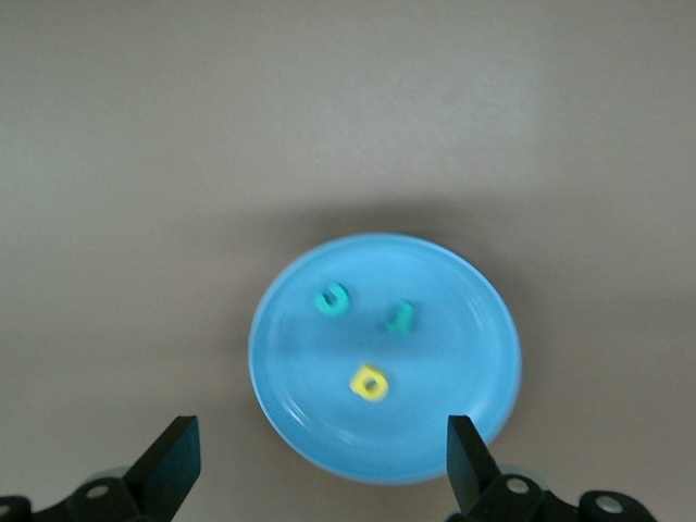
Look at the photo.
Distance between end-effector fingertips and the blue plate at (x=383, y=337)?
16.4 cm.

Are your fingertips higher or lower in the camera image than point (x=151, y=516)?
Higher.

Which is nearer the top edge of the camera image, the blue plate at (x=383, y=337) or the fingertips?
The blue plate at (x=383, y=337).

